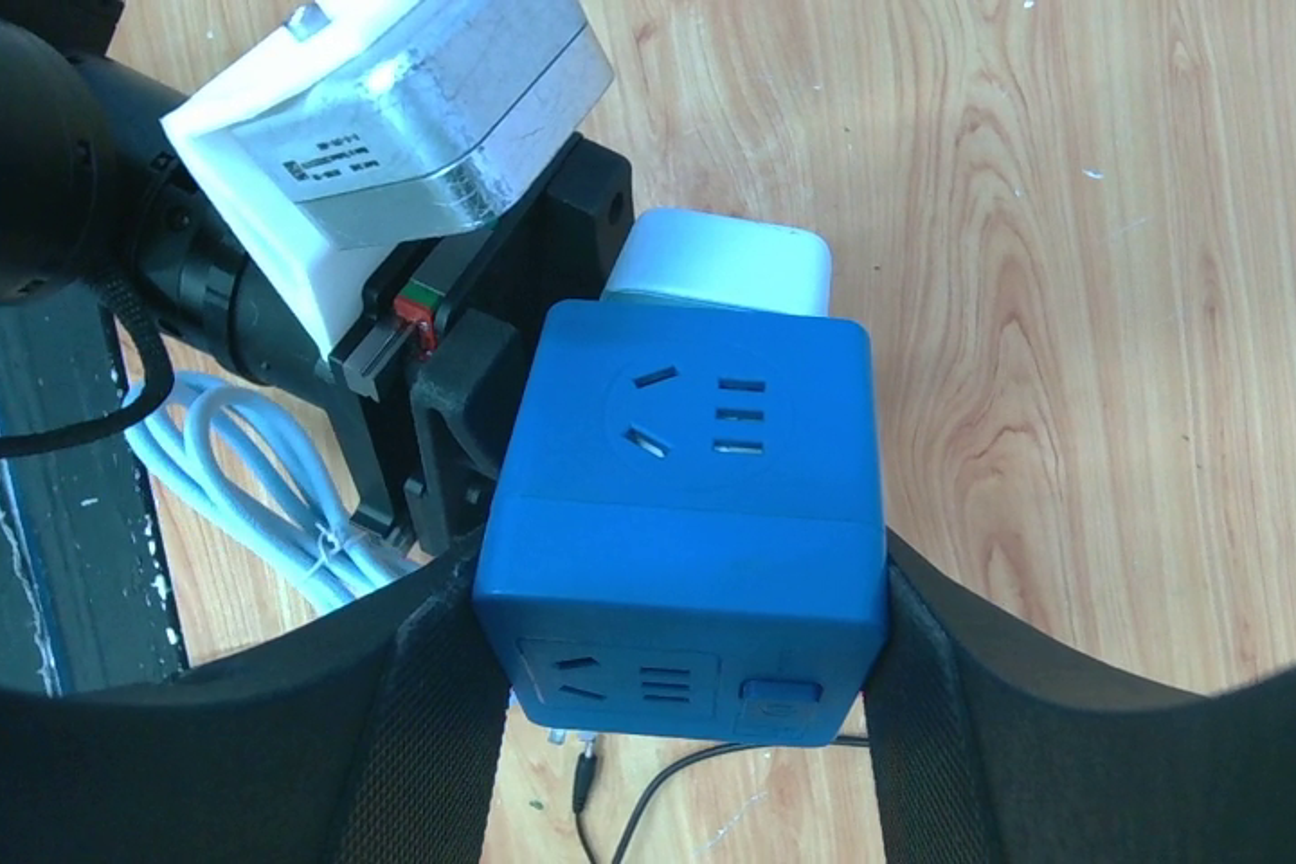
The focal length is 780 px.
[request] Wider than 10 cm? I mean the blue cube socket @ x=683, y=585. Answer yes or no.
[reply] no
